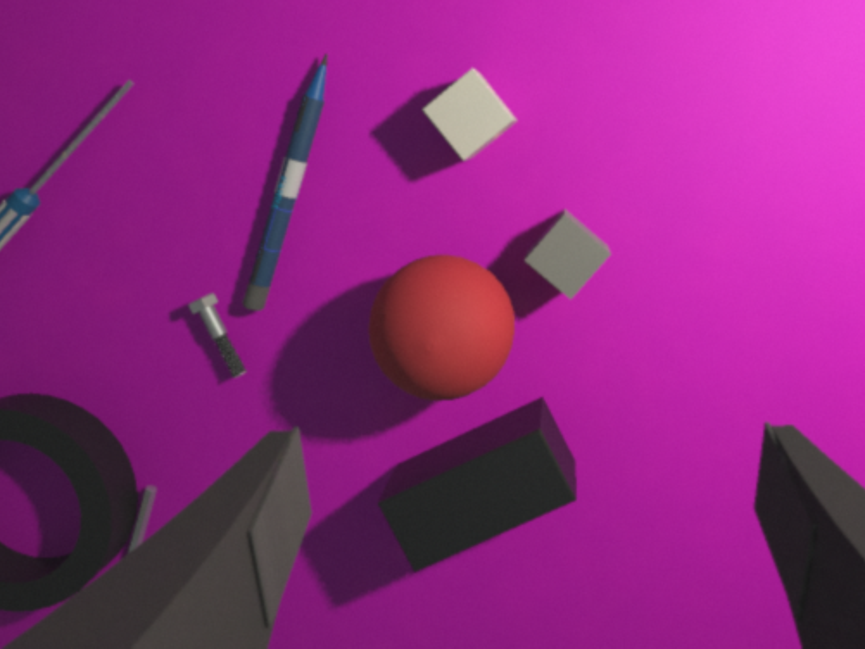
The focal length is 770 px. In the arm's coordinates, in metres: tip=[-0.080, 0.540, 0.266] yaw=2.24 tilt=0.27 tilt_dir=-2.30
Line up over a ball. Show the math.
Ball: at (441, 327)
Where the gripper would land: (554, 241)
Offset right in the picture ≈ -0.047 m
Offset up in the picture ≈ -0.030 m
Picture right, in the arm's axes = (cos(yaw), sin(yaw)) = (cos(2.24), sin(2.24)) = (-0.620, 0.784)
Picture up, in the arm's axes = (-sin(yaw), cos(yaw)) = (-0.784, -0.620)
Move = offset right · picture right + offset up · picture up = -0.047 · (-0.620, 0.784) + (-0.030) · (-0.784, -0.620) = (0.053, -0.018) m
Target = tip + move = (-0.080, 0.540) + (0.053, -0.018) = (-0.027, 0.522) m
Length of the move = √(0.053² + (-0.018)²) = 0.056 m
Already lined up (within 0.02 m)? 0.056 ≥ 0.02, so no
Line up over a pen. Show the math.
Pen: at (285, 190)
Where the gripper would land: (554, 241)
Offset right in the picture ≈ -0.130 m
Offset up in the picture ≈ 0.023 m
Picture right, in the arm's axes = (cos(yaw), sin(yaw)) = (cos(2.24), sin(2.24)) = (-0.620, 0.784)
Picture up, in the arm's axes = (-sin(yaw), cos(yaw)) = (-0.784, -0.620)
Move = offset right · picture right + offset up · picture up = -0.130 · (-0.620, 0.784) + 0.023 · (-0.784, -0.620) = (0.063, -0.116) m
Target = tip + move = (-0.080, 0.540) + (0.063, -0.116) = (-0.017, 0.424) m
Length of the move = √(0.063² + (-0.116)²) = 0.132 m
Already lined up (within 0.02 m)? 0.132 ≥ 0.02, so no
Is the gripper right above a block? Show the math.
Block: at (567, 254)
Where the gripper would land: (554, 241)
Offset right in the picture ≈ 0.006 m
Offset up in the picture ≈ -0.006 m
Picture right, in the arm's axes = (cos(yaw), sin(yaw)) = (cos(2.24), sin(2.24)) = (-0.620, 0.784)
Picture up, in the arm's axes = (-sin(yaw), cos(yaw)) = (-0.784, -0.620)
Move = offset right · picture right + offset up · picture up = 0.006 · (-0.620, 0.784) + (-0.006) · (-0.784, -0.620) = (0.001, 0.008) m
Target = tip + move = (-0.080, 0.540) + (0.001, 0.008) = (-0.079, 0.548) m
Length of the move = √(0.001² + 0.008²) = 0.008 m
Lined up (within 0.02 m)? 0.008 < 0.02, so yes
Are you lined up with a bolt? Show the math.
Bolt: at (218, 333)
Where the gripper would land: (554, 241)
Offset right in the picture ≈ -0.168 m
Offset up in the picture ≈ -0.048 m
Picture right, in the arm's axes = (cos(yaw), sin(yaw)) = (cos(2.24), sin(2.24)) = (-0.620, 0.784)
Picture up, in the arm's axes = (-sin(yaw), cos(yaw)) = (-0.784, -0.620)
Move = offset right · picture right + offset up · picture up = -0.168 · (-0.620, 0.784) + (-0.048) · (-0.784, -0.620) = (0.142, -0.102) m
Target = tip + move = (-0.080, 0.540) + (0.142, -0.102) = (0.062, 0.438) m
Length of the move = √(0.142² + (-0.102)²) = 0.175 m
Lined up (within 0.02 m)? 0.175 ≥ 0.02, so no
